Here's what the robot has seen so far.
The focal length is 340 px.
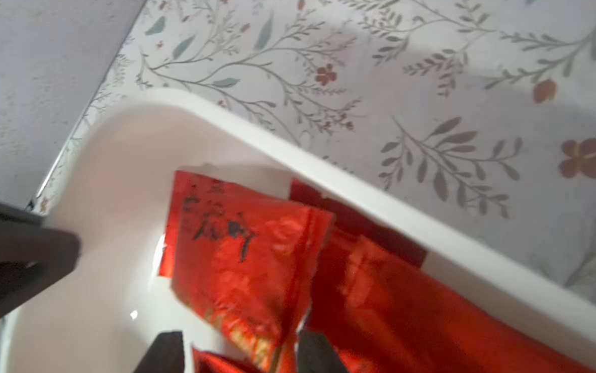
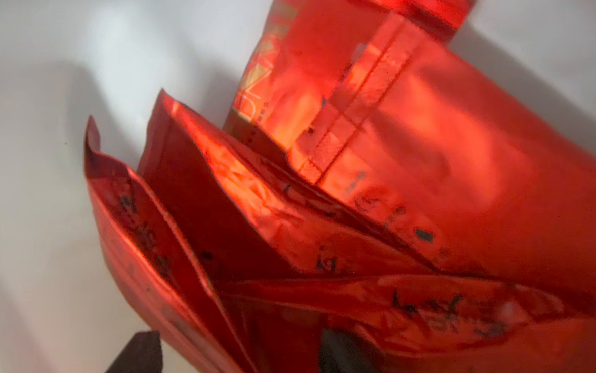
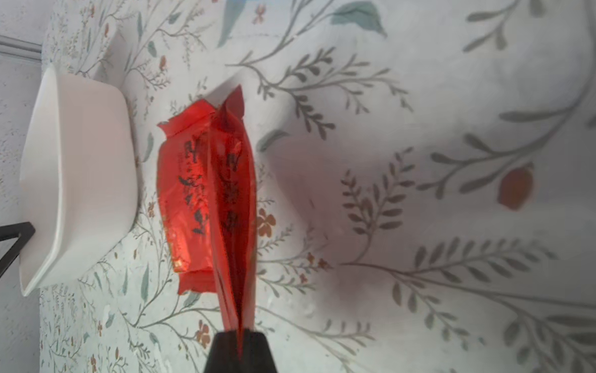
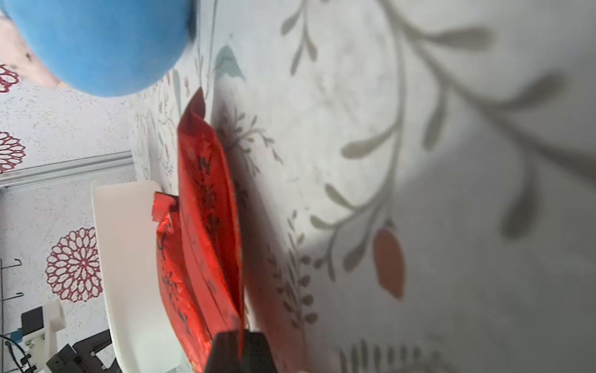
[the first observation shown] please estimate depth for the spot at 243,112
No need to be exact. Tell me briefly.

I'd estimate 25 centimetres.

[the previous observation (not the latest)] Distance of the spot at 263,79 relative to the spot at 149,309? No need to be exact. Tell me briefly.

20 centimetres

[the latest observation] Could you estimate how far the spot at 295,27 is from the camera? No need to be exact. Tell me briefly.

7 centimetres.

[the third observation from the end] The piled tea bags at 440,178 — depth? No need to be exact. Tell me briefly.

10 centimetres, roughly.

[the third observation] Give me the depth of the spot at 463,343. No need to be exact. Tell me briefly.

About 11 centimetres from the camera.

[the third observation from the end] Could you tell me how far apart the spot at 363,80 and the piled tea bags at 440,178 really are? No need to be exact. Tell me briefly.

approx 3 centimetres

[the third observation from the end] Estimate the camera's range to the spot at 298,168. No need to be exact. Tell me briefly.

11 centimetres.

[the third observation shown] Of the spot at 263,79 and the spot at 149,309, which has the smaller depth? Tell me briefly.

Pretty sure it's the spot at 263,79.

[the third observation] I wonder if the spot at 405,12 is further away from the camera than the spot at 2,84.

No

